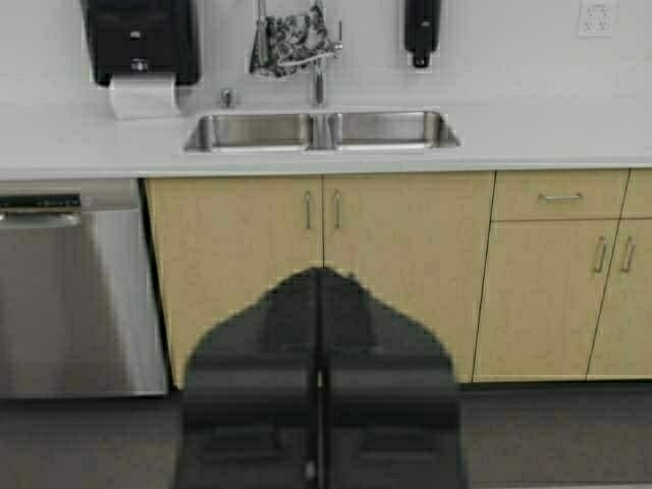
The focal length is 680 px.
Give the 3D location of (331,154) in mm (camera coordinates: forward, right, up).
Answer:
(1640, 7, 267)

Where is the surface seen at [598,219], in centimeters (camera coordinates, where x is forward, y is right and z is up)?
(168.9, 67.3, 11.2)

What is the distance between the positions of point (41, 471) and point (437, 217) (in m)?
1.202

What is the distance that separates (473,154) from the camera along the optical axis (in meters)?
1.621

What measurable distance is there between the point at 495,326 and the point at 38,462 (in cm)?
126.4

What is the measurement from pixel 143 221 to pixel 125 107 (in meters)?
0.399

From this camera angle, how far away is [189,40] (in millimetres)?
1858

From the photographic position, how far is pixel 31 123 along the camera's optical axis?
1904 millimetres

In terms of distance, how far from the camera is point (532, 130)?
1786 millimetres

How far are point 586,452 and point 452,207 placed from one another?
0.748 meters

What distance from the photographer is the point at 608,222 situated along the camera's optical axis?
1.694m

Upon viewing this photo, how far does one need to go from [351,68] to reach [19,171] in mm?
978

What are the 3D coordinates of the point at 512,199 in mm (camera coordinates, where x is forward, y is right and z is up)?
(1662, 452, 160)

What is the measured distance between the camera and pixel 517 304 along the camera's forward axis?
180.6 cm

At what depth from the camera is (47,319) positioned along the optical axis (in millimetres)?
1810

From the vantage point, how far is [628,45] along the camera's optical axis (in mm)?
2027

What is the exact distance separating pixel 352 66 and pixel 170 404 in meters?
1.135

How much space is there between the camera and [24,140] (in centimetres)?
177.6
